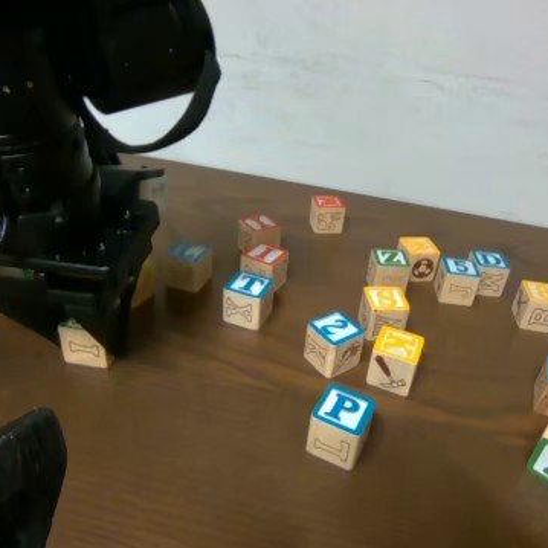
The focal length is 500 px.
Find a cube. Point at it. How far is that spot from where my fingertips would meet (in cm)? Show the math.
Where the fingertips would meet: at (308, 454), depth ≈ 9.5 cm
Cube: at (347, 406), depth ≈ 27.8 cm
Forward = object depth - fingertip depth = 27.8 - 9.5 = 18.3 cm
Right of the fingertips ≈ 2.1 cm
Down from the fingertips ≈ 4.0 cm
Distance = √(forward² + right² + down²) = √(18.3² + 2.1² + 4.0²) = 18.8 cm
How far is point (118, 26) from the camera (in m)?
0.225
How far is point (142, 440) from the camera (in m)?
0.285
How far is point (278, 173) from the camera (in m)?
0.627
